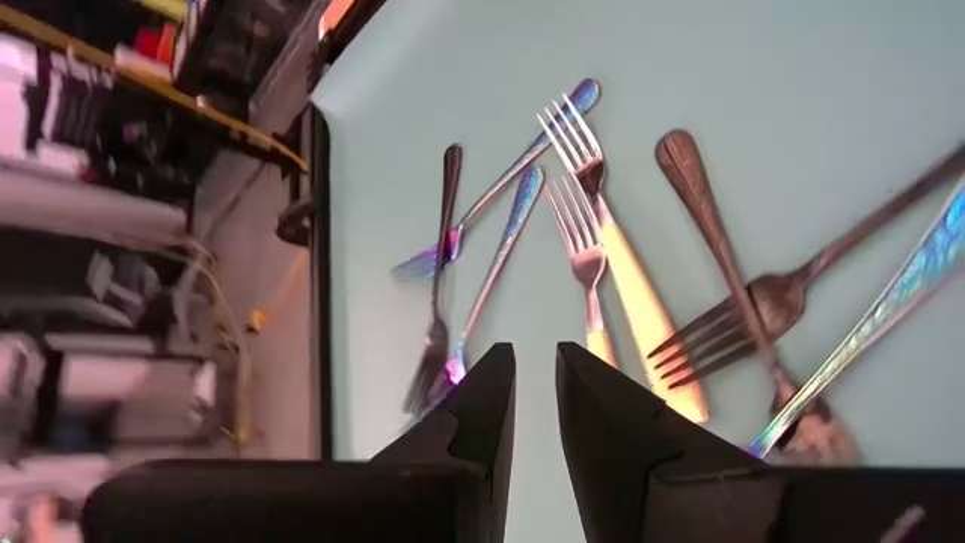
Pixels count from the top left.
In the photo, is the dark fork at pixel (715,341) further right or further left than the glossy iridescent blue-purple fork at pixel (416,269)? Right
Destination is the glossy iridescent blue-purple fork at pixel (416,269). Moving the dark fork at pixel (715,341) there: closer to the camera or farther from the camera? Farther
